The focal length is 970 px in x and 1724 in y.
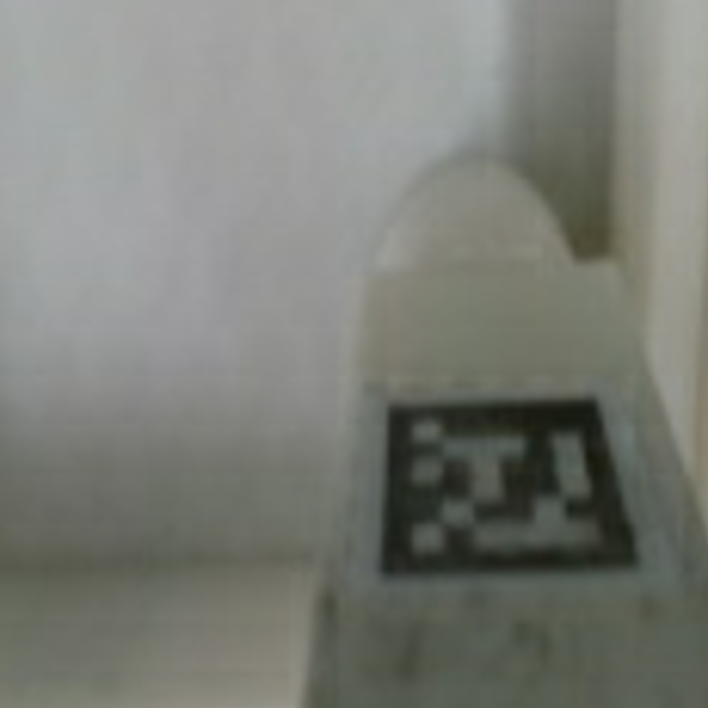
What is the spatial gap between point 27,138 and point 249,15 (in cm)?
3.2

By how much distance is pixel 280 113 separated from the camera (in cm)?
13.5

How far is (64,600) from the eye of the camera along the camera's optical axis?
0.142 metres

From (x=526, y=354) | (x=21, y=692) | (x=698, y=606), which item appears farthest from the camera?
(x=21, y=692)

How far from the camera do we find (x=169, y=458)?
0.475 feet

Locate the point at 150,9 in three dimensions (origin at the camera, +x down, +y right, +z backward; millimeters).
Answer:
(-26, -27, -134)

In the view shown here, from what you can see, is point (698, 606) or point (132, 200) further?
point (132, 200)

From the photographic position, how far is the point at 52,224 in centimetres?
13.9

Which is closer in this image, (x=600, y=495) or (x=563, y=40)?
(x=600, y=495)

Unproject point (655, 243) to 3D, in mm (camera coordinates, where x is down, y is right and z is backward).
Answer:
(-7, 35, -111)

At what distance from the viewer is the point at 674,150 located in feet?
0.356

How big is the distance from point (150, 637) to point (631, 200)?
2.84 inches

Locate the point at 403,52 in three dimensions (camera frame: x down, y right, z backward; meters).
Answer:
(-0.023, 0.007, -0.133)

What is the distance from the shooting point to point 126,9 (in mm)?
134

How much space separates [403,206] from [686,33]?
0.043 metres

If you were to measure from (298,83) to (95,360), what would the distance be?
0.037 meters

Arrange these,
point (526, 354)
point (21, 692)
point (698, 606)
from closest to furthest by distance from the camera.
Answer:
point (698, 606)
point (526, 354)
point (21, 692)

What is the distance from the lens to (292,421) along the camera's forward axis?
14.3 centimetres

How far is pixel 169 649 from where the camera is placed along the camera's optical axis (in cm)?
13.3

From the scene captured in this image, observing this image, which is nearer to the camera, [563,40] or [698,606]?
[698,606]

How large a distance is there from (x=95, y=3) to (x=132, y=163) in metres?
0.013

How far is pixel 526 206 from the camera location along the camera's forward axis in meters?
0.129
